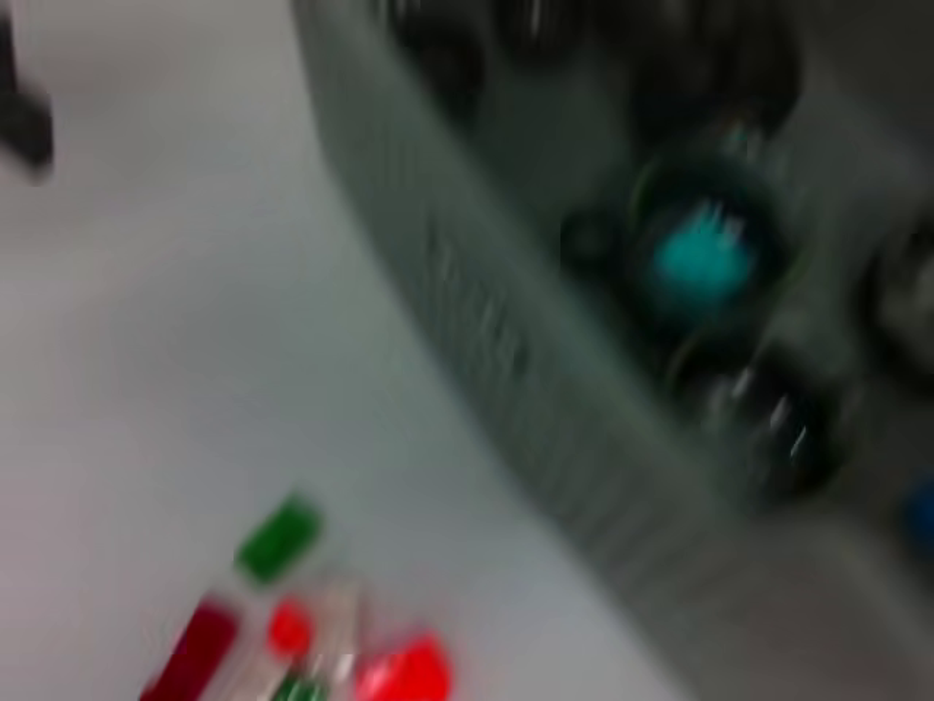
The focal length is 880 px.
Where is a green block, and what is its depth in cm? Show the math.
Pixel: (289, 532)
Opposite edges: (248, 573), (313, 508)
Span in the image = √((313 − 248)² + (573 − 508)²) = 92 px
Physical span ≈ 3.4 cm
Depth = focal length × physical span / span in the image = 880 × 3.4 / 92 = 32.5 cm
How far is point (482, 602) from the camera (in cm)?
33.8
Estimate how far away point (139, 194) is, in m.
0.396
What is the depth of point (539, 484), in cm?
32.5
